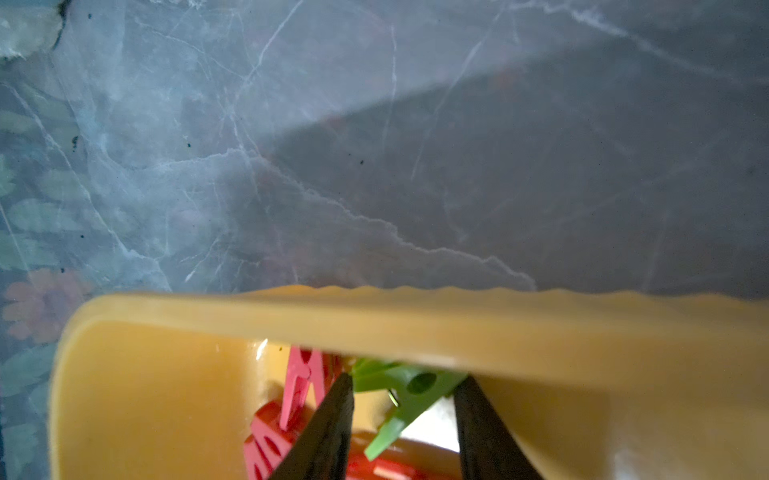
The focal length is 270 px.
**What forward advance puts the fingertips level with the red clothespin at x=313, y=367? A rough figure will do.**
1 centimeter

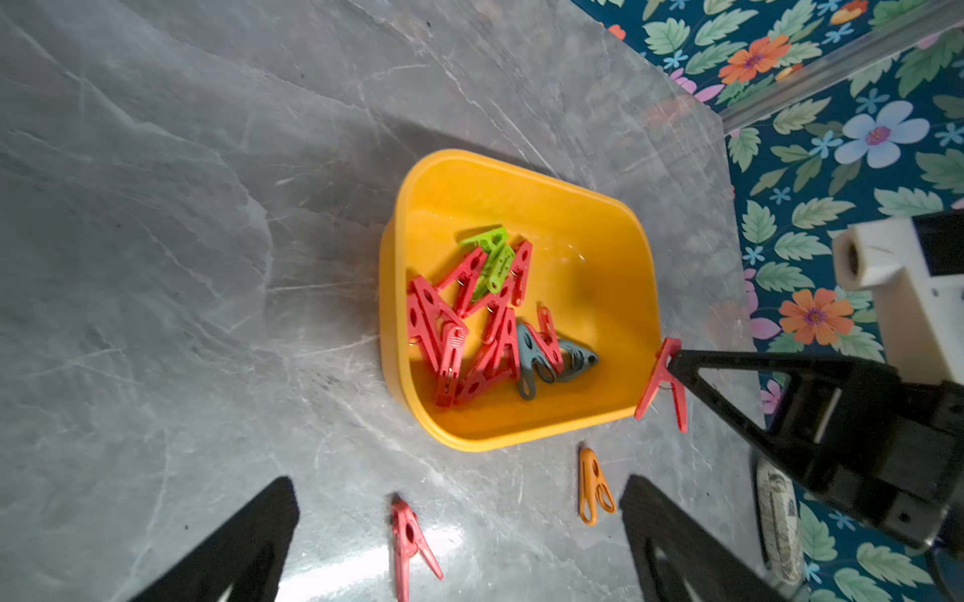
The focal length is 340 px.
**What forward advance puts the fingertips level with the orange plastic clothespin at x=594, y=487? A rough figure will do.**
13 centimeters

